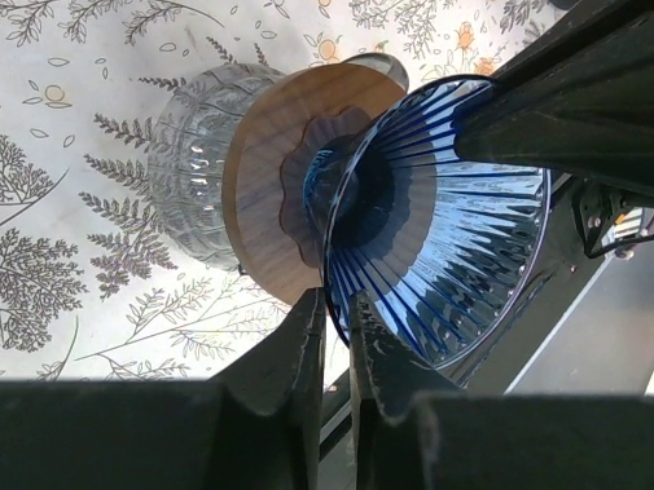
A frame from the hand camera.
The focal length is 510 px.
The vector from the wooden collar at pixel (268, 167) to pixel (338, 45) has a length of 16.9 centimetres.
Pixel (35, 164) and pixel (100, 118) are 3.6 centimetres apart.
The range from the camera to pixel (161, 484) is 3.6 centimetres.
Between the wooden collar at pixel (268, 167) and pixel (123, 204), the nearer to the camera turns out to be the wooden collar at pixel (268, 167).
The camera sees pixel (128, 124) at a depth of 24.9 centimetres.
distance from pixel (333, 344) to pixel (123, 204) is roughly 16.9 centimetres
